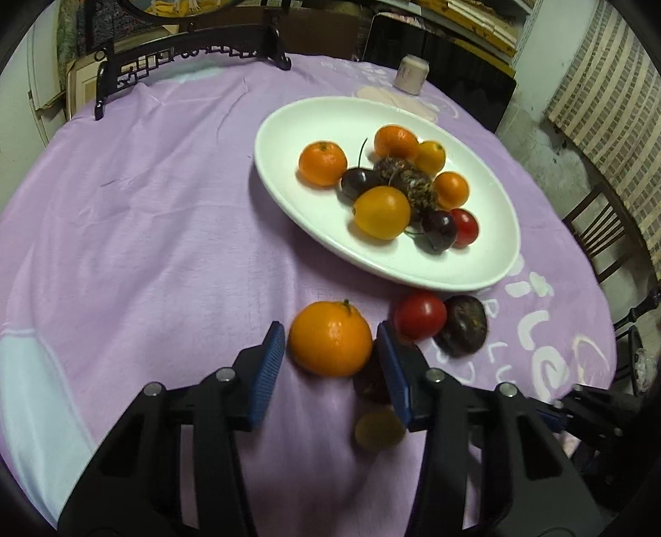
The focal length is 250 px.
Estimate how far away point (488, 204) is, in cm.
23.0
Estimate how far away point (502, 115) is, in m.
1.11
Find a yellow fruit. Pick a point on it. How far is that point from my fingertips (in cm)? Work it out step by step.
Where the fingertips would meet: at (329, 328), depth ≈ 13.1 cm
Yellow fruit: at (382, 211), depth ≈ 15.3 cm
Ahead = object depth - fingertip depth = 15.3 - 13.1 = 2.2 cm
Right of the fingertips ≈ 3.2 cm
Down from the fingertips ≈ -6.6 cm
Straight-line distance = √(ahead² + right² + down²) = √(2.2² + 3.2² + (-6.6)²) = 7.7 cm
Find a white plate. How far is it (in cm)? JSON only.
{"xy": [341, 120], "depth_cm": 25.5}
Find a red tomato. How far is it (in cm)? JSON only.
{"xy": [421, 316], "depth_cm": 13.4}
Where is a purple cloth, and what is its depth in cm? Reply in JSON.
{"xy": [150, 254], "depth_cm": 13.6}
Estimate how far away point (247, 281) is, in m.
0.14
